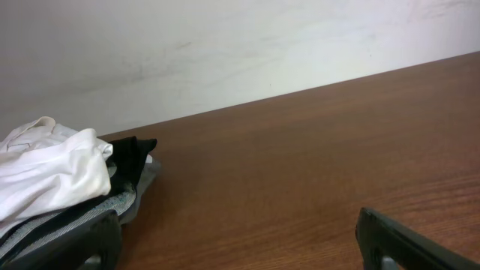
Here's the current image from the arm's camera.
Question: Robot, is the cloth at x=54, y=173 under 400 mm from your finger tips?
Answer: Yes

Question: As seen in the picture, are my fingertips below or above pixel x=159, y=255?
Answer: Above

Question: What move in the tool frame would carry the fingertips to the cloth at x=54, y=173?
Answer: 190 mm to the left, then 71 mm down, then 132 mm forward

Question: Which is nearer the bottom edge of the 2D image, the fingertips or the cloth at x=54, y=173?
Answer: The fingertips

